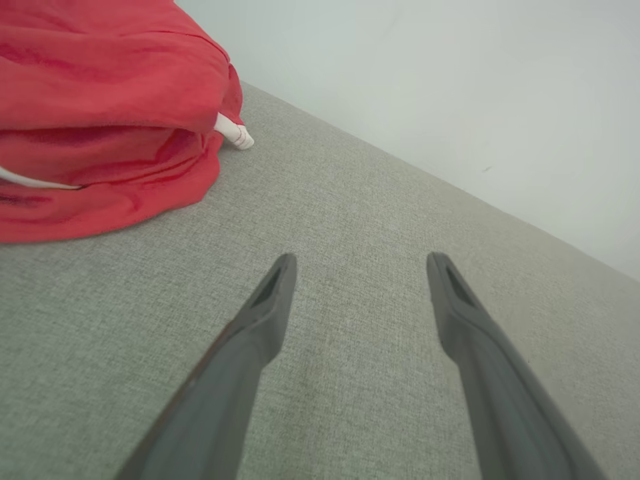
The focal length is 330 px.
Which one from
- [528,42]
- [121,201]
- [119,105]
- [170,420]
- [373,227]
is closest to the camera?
[170,420]

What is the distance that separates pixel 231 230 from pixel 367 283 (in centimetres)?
10.0

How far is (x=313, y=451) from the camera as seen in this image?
15.2 cm

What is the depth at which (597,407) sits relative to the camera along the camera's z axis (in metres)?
0.221

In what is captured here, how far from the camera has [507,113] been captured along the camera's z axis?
1.816ft

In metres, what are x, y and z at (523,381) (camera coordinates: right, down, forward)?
(0.041, 0.028, 0.059)

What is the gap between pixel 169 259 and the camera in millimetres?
195

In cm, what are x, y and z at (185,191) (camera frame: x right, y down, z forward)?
(-8.7, -3.1, 22.3)

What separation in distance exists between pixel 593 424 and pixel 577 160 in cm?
54.7

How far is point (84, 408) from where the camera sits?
0.139 m

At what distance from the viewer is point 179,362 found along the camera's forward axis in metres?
0.161

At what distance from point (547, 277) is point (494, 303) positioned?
0.126 meters

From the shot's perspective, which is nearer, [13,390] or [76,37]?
[13,390]

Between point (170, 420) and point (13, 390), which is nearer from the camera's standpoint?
point (170, 420)

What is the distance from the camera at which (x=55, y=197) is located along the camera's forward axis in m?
0.175

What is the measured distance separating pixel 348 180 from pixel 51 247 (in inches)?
9.13

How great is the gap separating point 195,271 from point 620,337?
420mm

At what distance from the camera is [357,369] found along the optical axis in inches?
7.27

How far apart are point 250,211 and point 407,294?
131 mm

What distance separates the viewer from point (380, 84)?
0.574m

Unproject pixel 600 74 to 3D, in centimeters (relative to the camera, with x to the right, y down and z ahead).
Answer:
(46.9, -28.2, 48.6)

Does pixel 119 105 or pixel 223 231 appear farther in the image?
pixel 223 231

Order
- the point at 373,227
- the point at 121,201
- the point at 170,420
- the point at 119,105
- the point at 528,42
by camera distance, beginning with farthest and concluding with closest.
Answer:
the point at 528,42
the point at 373,227
the point at 121,201
the point at 119,105
the point at 170,420
